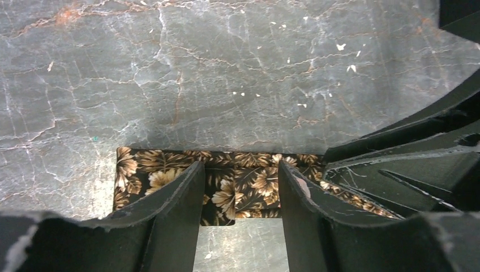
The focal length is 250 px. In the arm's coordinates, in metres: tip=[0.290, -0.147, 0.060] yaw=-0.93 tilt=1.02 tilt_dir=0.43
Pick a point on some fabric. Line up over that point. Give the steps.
Fabric: at (240, 195)
Where the gripper would land: (224, 166)
Gap right in the picture ≈ 0.013 m
Gap up in the picture ≈ -0.022 m
Picture right, in the arm's axes = (cos(yaw), sin(yaw)) = (cos(-0.93), sin(-0.93)) = (0.598, -0.802)
Picture up, in the arm's axes = (-sin(yaw), cos(yaw)) = (0.802, 0.598)
Move = gap right × picture right + gap up × picture up = 0.013 × (0.598, -0.802) + (-0.022) × (0.802, 0.598) = (-0.010, -0.024) m
Goal = tip + move = (0.290, -0.147) + (-0.010, -0.024) = (0.280, -0.171) m
Distance to move = √((-0.010)² + (-0.024)²) = 0.026 m
Lined up to begin with (within 0.02 m)? 0.026 ≥ 0.02, so no
